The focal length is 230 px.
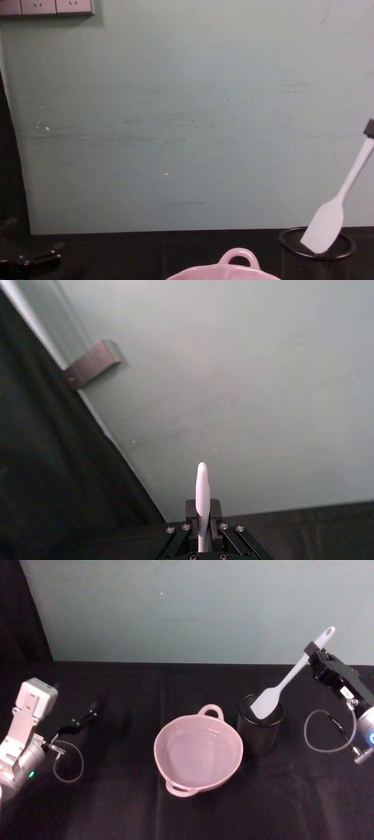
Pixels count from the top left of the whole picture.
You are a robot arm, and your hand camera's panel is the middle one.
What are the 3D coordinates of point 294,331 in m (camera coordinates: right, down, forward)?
(0.288, -0.239, 0.608)

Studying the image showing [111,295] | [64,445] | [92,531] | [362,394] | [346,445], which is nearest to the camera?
[362,394]

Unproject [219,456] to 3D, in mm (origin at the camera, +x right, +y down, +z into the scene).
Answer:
(121, 133, 849)

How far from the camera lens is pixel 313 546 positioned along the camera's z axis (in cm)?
37.7

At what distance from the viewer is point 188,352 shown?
28.98 inches

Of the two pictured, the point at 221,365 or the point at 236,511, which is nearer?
the point at 221,365

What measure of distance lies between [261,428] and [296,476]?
8.18 inches

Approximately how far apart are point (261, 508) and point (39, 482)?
33.18 inches

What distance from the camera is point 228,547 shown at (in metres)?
0.13

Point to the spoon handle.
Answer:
(201, 498)

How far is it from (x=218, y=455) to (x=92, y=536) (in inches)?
20.66

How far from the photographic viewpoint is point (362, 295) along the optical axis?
20.98 inches

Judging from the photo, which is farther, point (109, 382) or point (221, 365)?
point (109, 382)

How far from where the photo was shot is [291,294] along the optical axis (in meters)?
0.58

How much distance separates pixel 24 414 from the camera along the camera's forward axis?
0.84 metres

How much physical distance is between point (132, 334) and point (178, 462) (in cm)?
51.1

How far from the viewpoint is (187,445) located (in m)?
0.88

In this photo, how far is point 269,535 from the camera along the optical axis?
43.7 centimetres
